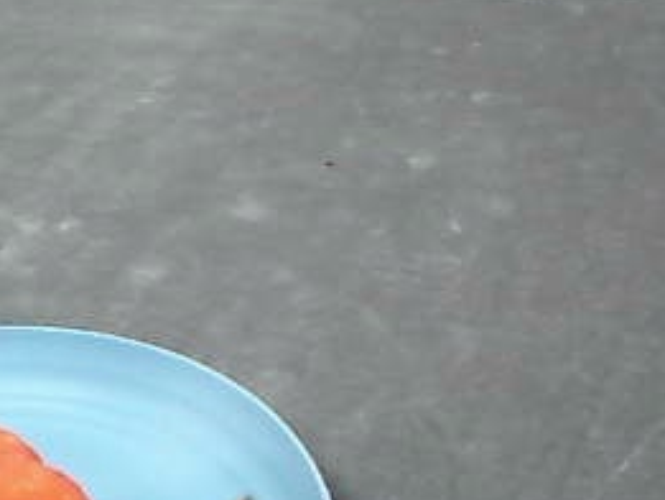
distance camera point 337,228 46.6 centimeters
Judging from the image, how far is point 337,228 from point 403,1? 30.1 centimeters
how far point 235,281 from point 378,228 6.9 centimeters
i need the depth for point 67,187 49.9 centimeters
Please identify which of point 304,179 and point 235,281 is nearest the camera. Point 235,281
